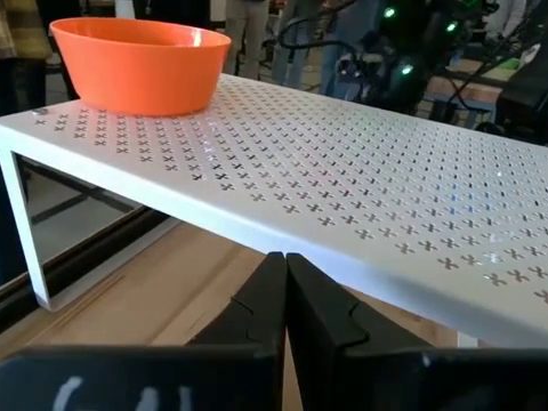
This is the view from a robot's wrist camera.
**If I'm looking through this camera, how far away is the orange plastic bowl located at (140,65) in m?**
0.224 meters

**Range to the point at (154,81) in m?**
0.234 meters

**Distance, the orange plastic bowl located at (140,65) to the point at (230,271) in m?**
0.217 meters

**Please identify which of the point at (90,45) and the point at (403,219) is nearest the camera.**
the point at (403,219)

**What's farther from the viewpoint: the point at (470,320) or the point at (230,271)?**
the point at (230,271)

